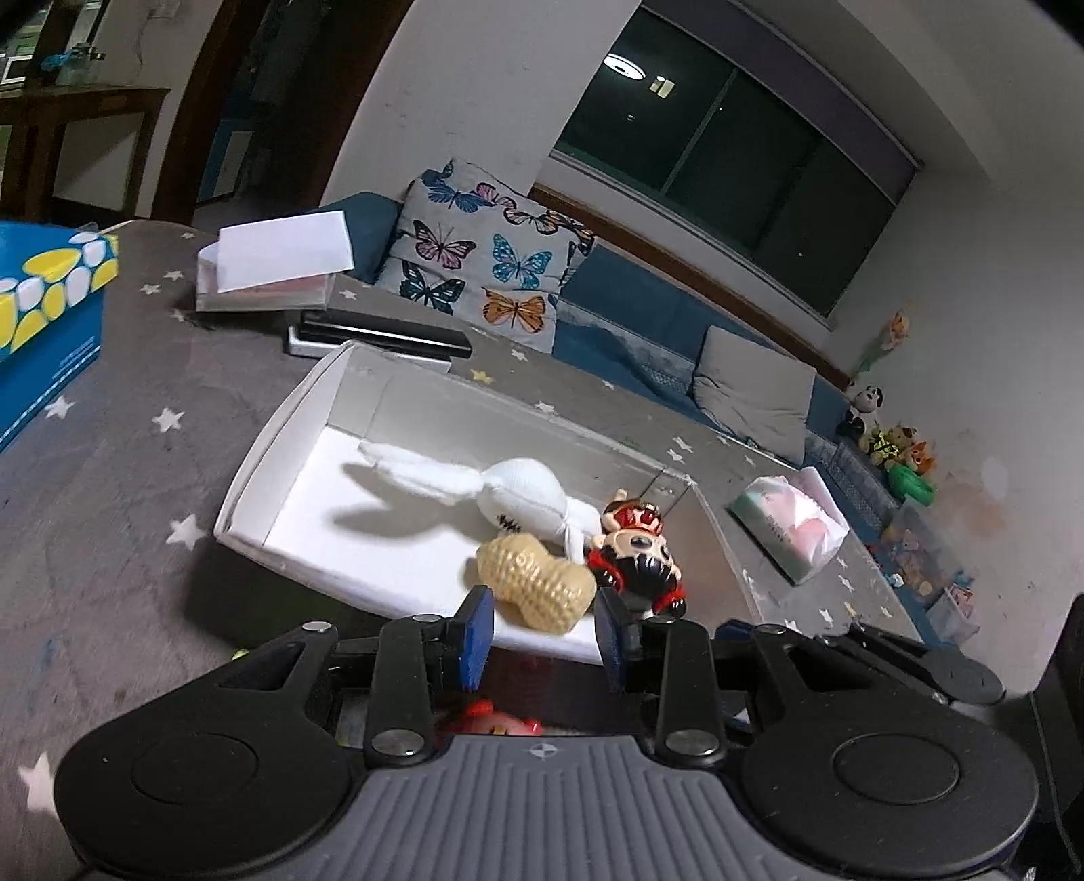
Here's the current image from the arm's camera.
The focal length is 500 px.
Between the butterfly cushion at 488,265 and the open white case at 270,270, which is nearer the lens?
The open white case
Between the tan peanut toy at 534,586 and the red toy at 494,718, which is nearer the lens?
The red toy
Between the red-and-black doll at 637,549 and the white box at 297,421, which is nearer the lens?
The white box
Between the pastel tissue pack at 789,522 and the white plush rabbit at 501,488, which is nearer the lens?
The white plush rabbit
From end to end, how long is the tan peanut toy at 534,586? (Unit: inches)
Roughly 2.8 in
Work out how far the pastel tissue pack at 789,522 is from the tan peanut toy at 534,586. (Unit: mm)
Roughly 348 mm
